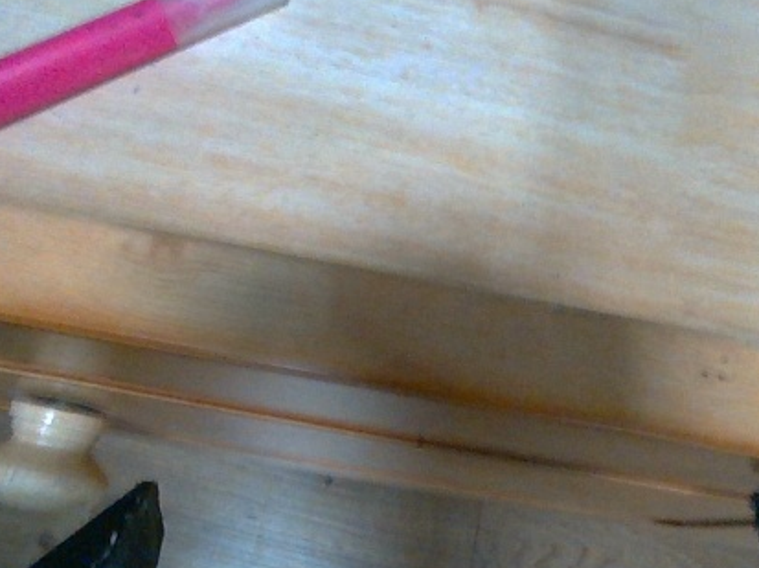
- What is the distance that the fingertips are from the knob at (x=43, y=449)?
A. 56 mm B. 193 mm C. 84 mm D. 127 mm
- C. 84 mm
